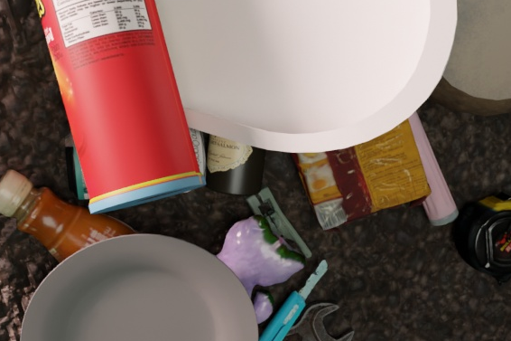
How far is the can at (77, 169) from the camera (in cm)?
63.2
